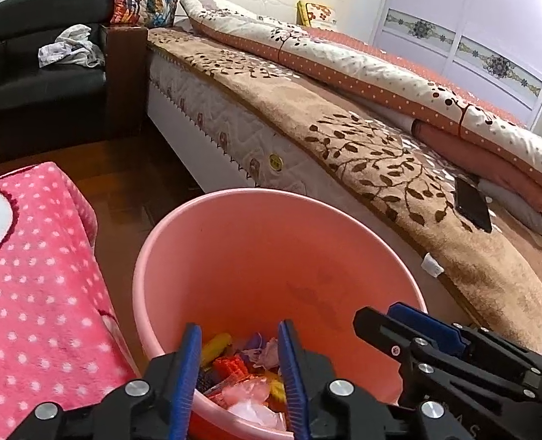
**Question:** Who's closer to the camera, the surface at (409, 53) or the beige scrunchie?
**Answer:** not in frame

**Question:** Locate a pink dotted blanket with one point.
**Answer:** (2, 311)

**Question:** From the surface at (198, 227), how far is the surface at (103, 258)?
**Answer:** around 0.703 metres

**Question:** What distance separates the black armchair from the camera?
**Answer:** around 0.973 metres

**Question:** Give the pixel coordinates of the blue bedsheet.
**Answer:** not in the image

**Question:** Where in the image can you see the pink bin?
**Answer:** (278, 271)

